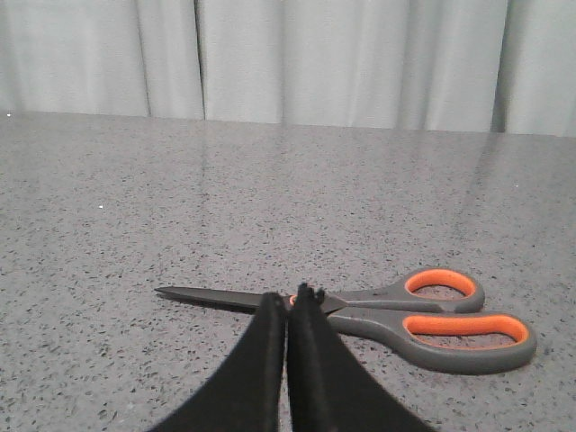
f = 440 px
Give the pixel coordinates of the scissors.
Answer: (378, 327)
